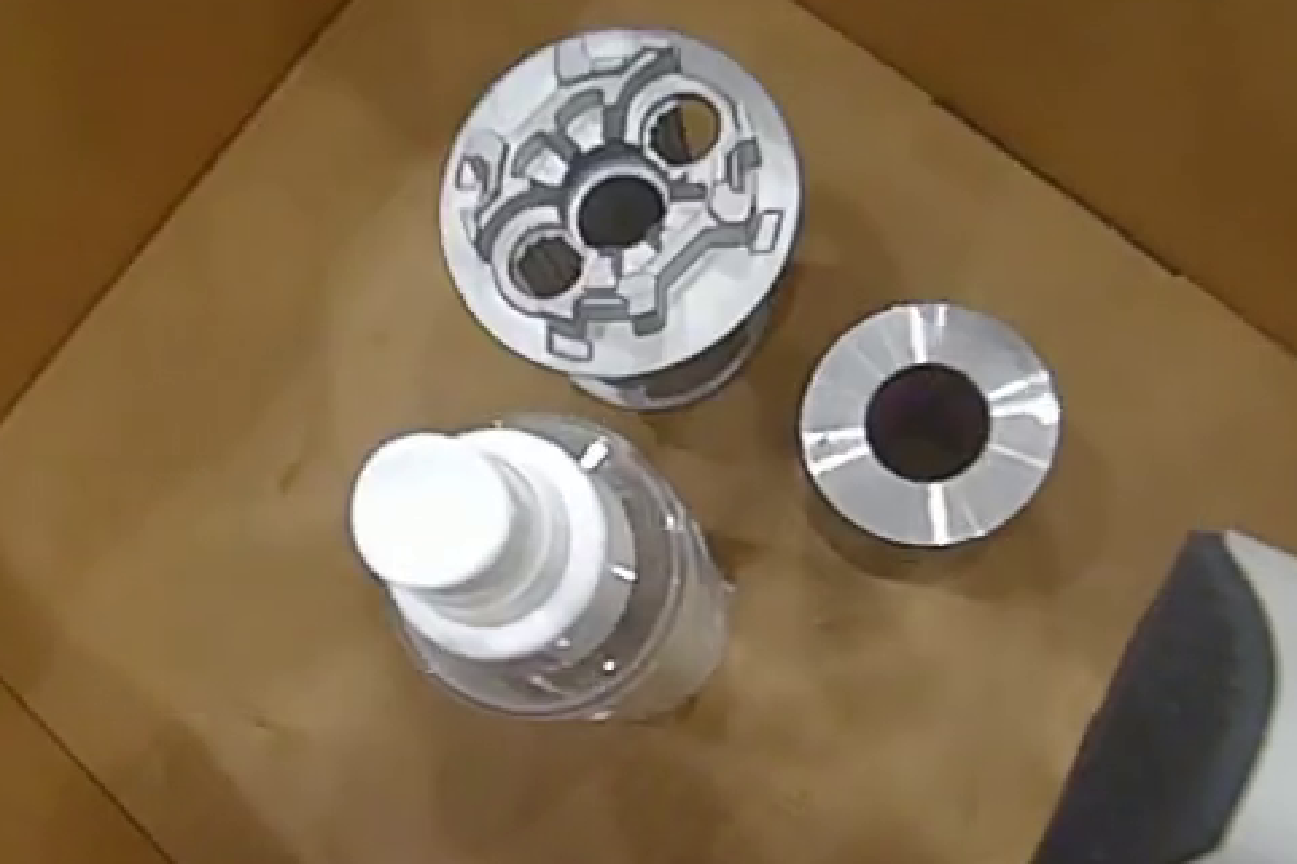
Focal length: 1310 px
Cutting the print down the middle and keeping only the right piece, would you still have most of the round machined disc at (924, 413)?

yes

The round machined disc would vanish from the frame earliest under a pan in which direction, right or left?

left

